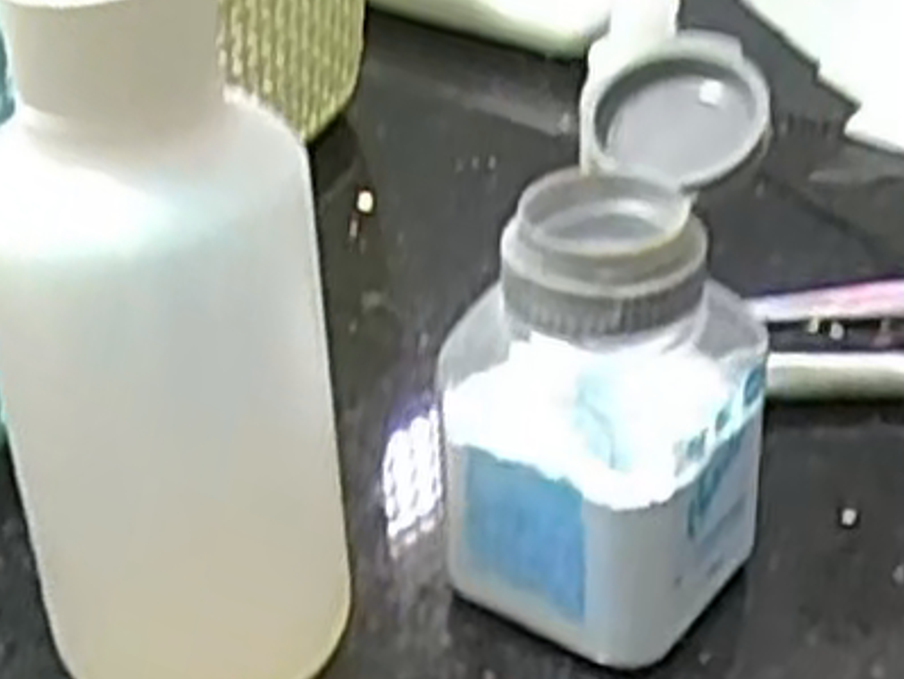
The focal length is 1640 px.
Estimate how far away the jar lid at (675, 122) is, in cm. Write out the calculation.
Edges: (580, 118), (771, 118)
True size ≈ 3.0 cm
Size in pixels = 771 - 580 = 191 px
Distance from the camera = focal length × true size / size in pixels = 1640 × 3.0 / 191 = 25.8 cm
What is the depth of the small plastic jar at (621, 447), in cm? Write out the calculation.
Edges: (627, 174), (594, 663)
True size ≈ 7.5 cm
Size in pixels = √((627 - 594)² + (663 - 174)²) = 490 px
Distance from the camera = focal length × true size / size in pixels = 1640 × 7.5 / 490 = 25.1 cm
